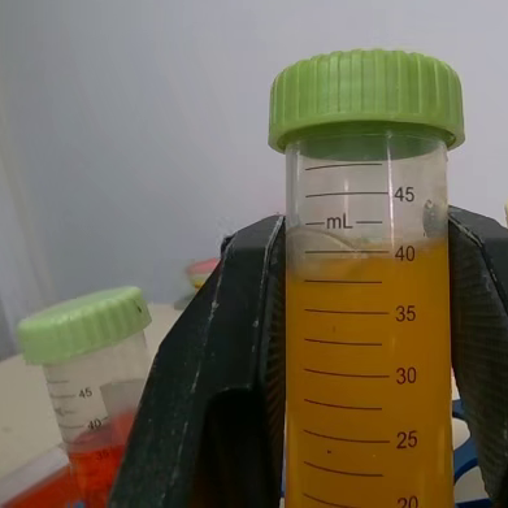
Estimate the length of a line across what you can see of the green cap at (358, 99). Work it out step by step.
Real span ≈ 3.2 cm
Edges: (271, 101), (460, 97)
Apparent span = sqrt((460 - 271)^2 + (101 - 97)^2) = 189 px
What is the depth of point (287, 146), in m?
0.087
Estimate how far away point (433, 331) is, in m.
0.081
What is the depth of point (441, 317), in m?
0.083
